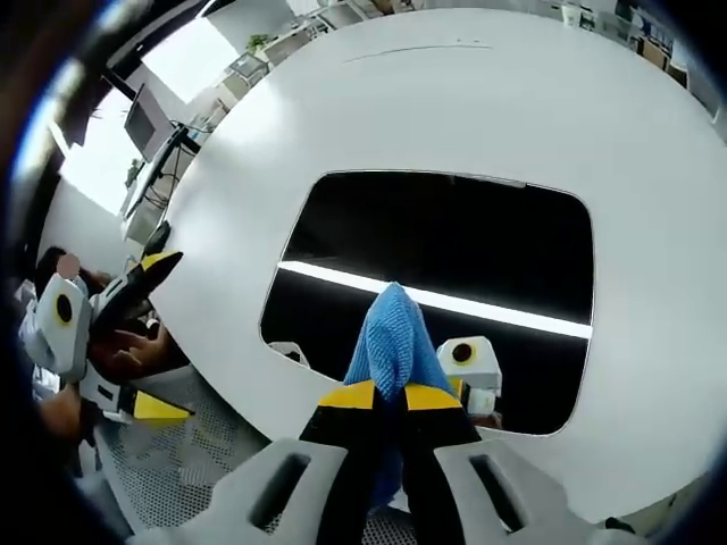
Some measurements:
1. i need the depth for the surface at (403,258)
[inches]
6.0 in
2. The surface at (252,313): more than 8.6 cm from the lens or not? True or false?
true
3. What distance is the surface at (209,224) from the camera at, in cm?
27.3 cm
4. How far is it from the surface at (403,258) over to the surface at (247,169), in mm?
276 mm
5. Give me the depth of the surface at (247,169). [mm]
280 mm
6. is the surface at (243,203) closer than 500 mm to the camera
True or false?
true
